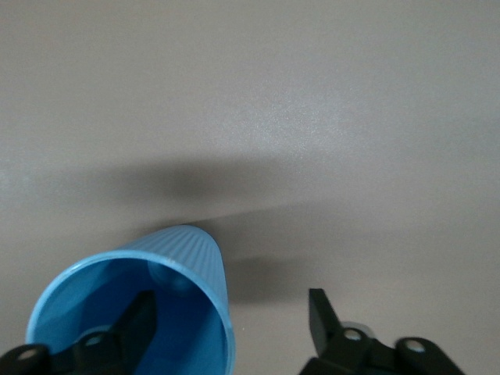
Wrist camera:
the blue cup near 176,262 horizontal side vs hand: left
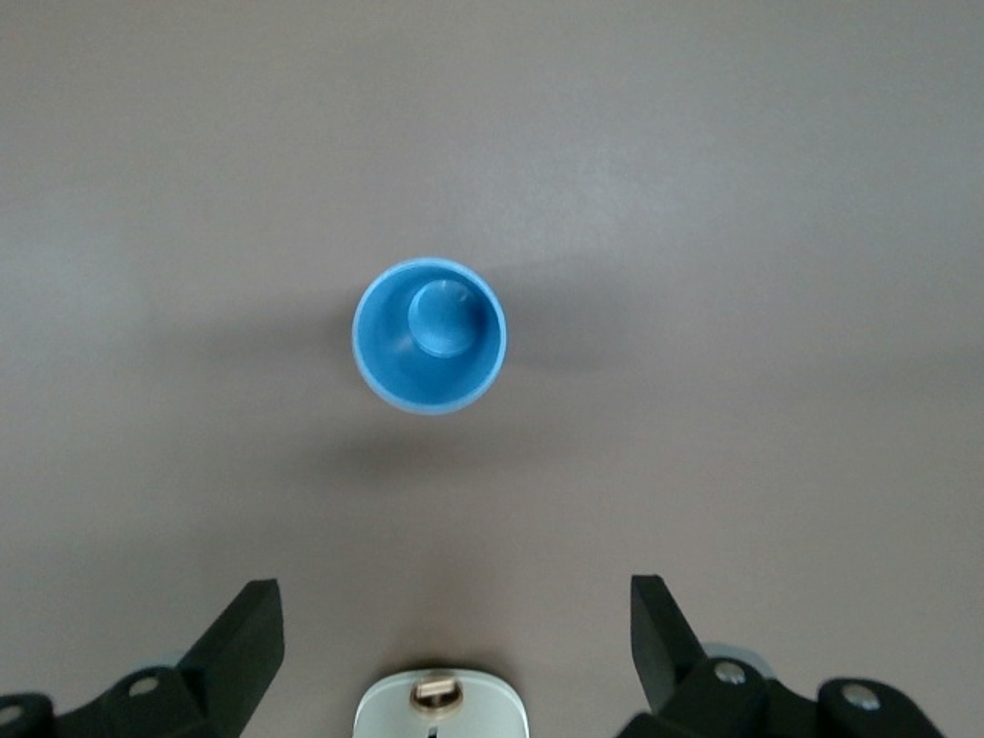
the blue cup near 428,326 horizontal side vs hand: left
